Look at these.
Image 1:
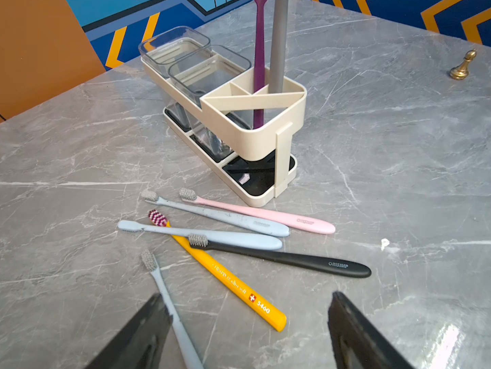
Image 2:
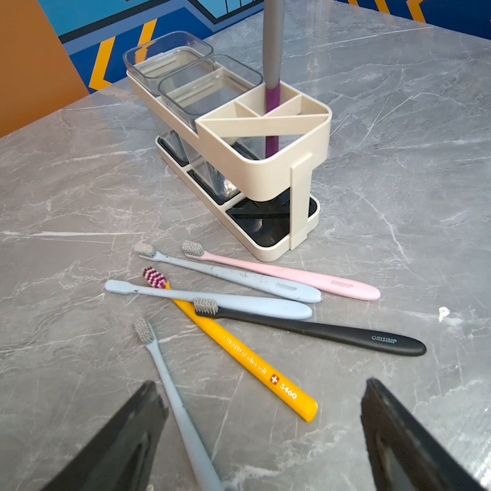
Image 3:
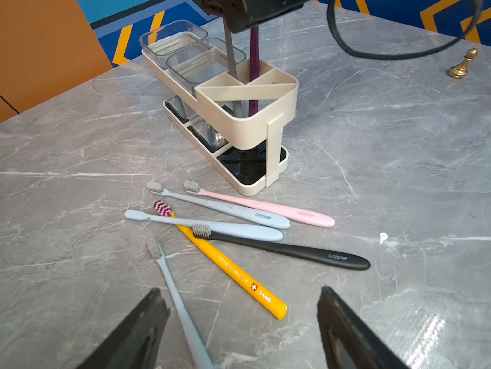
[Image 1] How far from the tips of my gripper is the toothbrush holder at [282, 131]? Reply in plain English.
The Euclidean distance from the gripper fingertips to the toothbrush holder at [282, 131] is 5.6 in.
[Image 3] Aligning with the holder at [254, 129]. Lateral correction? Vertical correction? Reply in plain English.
The alignment correction needed for the holder at [254, 129] in the gripper's frame is 0.4 in to the right and 1.5 in up.
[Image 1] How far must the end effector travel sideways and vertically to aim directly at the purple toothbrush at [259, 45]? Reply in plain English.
For a straight-on approach to the purple toothbrush at [259, 45], shift the end effector 0.4 in to the right and 3.6 in up.
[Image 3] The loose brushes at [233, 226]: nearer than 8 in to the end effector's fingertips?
yes
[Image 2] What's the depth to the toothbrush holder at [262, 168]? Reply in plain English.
The camera is separated from the toothbrush holder at [262, 168] by 7.2 in.
